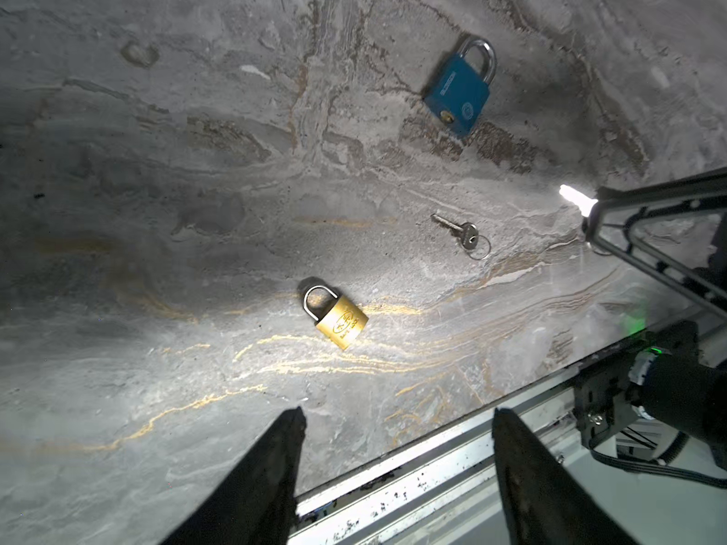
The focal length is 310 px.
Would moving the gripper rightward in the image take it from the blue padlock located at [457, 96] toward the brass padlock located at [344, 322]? no
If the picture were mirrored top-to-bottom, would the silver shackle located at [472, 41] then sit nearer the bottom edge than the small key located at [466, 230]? yes
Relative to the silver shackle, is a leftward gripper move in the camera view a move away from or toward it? away from
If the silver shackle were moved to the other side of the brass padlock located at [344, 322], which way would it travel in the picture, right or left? left
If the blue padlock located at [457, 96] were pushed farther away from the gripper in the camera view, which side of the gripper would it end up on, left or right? right
